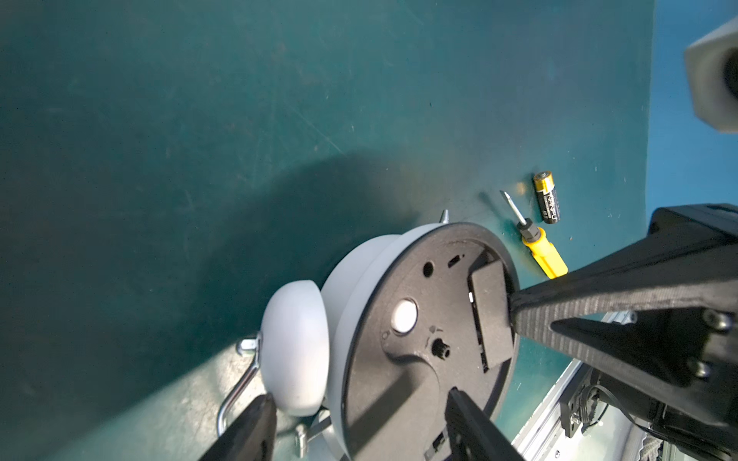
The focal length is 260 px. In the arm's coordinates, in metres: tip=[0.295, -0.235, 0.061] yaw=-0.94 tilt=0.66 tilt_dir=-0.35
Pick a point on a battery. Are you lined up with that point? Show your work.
Battery: at (547, 197)
Going straight down, the gripper lands at: (364, 393)
Offset right in the picture ≈ 0.222 m
Offset up in the picture ≈ 0.074 m
Picture right, in the arm's axes = (cos(yaw), sin(yaw)) = (cos(-0.94), sin(-0.94)) = (0.590, -0.808)
Picture up, in the arm's axes = (-sin(yaw), cos(yaw)) = (0.808, 0.590)
Move = offset right × picture right + offset up × picture up = 0.222 × (0.590, -0.808) + 0.074 × (0.808, 0.590) = (0.191, -0.136) m
New position = tip + move = (0.295, -0.235) + (0.191, -0.136) = (0.486, -0.371) m
Length of the move = √(0.191² + (-0.136)²) = 0.234 m
Lined up (within 0.02 m)? 0.234 ≥ 0.02, so no
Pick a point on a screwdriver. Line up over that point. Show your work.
Screwdriver: at (544, 252)
Going straight down, the gripper lands at: (364, 393)
Offset right in the picture ≈ 0.220 m
Offset up in the picture ≈ 0.028 m
Picture right, in the arm's axes = (cos(yaw), sin(yaw)) = (cos(-0.94), sin(-0.94)) = (0.590, -0.808)
Picture up, in the arm's axes = (-sin(yaw), cos(yaw)) = (0.808, 0.590)
Move = offset right × picture right + offset up × picture up = 0.220 × (0.590, -0.808) + 0.028 × (0.808, 0.590) = (0.152, -0.161) m
New position = tip + move = (0.295, -0.235) + (0.152, -0.161) = (0.447, -0.396) m
Length of the move = √(0.152² + (-0.161)²) = 0.221 m
Lined up already (within 0.02 m)? 0.221 ≥ 0.02, so no
